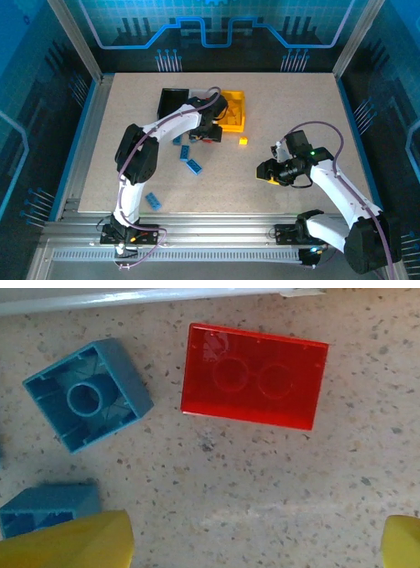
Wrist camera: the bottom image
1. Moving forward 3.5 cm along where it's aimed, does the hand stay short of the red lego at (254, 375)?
Yes.
